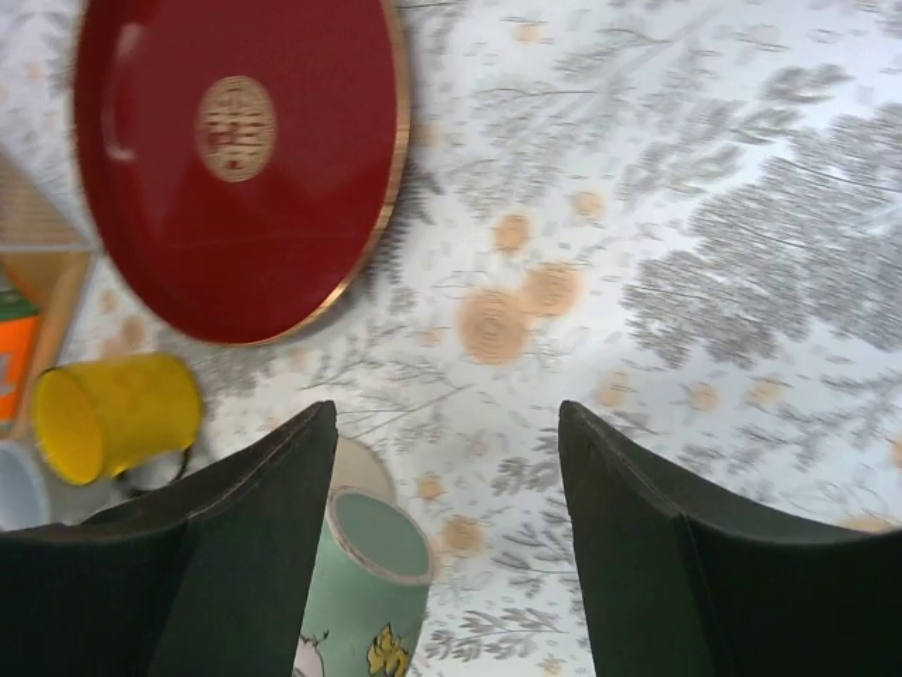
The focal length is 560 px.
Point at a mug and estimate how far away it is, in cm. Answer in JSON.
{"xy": [107, 415], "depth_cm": 37.6}
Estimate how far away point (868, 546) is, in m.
0.042
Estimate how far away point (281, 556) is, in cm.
10.2
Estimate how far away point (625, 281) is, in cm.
29.5
